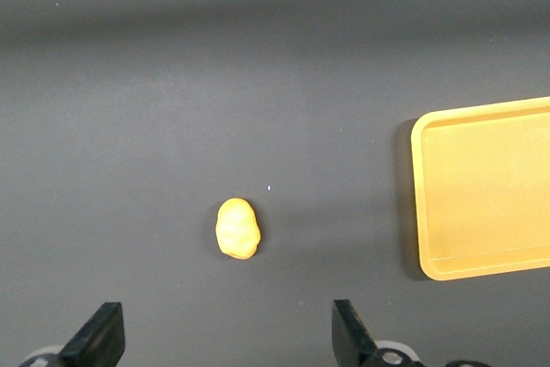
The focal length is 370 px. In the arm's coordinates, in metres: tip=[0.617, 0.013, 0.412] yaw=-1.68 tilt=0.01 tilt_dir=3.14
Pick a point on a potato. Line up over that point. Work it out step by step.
Potato: at (237, 229)
Spot straight below the gripper: (245, 203)
Error right in the picture ≈ -0.013 m
Error up in the picture ≈ -0.036 m
Picture right, in the arm's axes = (cos(yaw), sin(yaw)) = (cos(-1.68), sin(-1.68)) = (-0.109, -0.994)
Picture up, in the arm's axes = (-sin(yaw), cos(yaw)) = (0.994, -0.109)
Move = error right × picture right + error up × picture up = -0.013 × (-0.109, -0.994) + (-0.036) × (0.994, -0.109) = (-0.034, 0.017) m
Goal = tip + move = (0.617, 0.013) + (-0.034, 0.017) = (0.583, 0.030) m
Distance to move = √((-0.034)² + 0.017²) = 0.038 m
Lined up before moving (within 0.02 m)? 0.038 ≥ 0.02, so no
